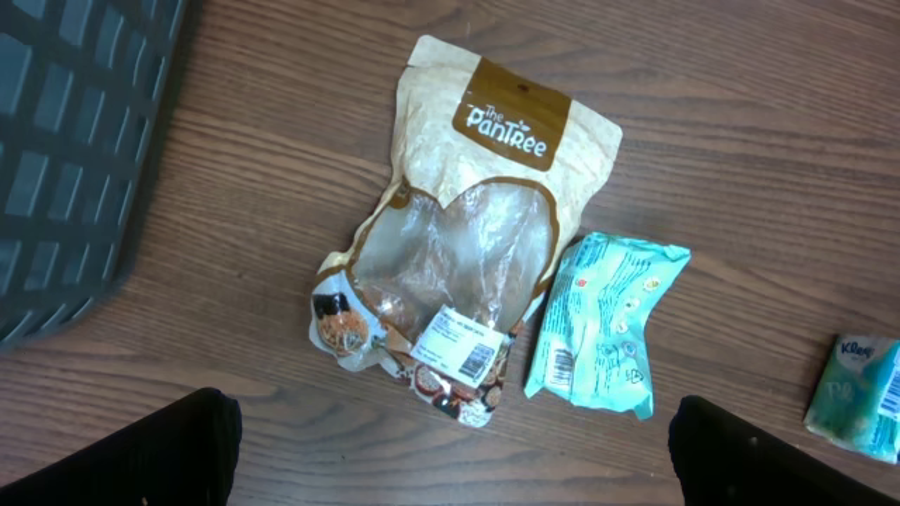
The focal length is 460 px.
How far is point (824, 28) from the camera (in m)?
0.34
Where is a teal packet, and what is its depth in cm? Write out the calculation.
Pixel: (616, 274)
Opposite edges: (587, 407), (628, 237)
Size in pixels = sqrt((628 - 587)^2 + (407 - 237)^2) = 175 px
Real size ≈ 11.3 cm
Distance = focal length * real size / size in pixels = 460 * 11.3 / 175 = 29.7 cm
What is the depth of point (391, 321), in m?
0.28
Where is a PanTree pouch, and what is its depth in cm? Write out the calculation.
Pixel: (426, 294)
Opposite edges: (389, 373), (526, 80)
Size in pixels = sqrt((526 - 389)^2 + (373 - 80)^2) = 323 px
Real size ≈ 21.1 cm
Distance = focal length * real size / size in pixels = 460 * 21.1 / 323 = 30.0 cm
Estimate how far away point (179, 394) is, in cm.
29.6
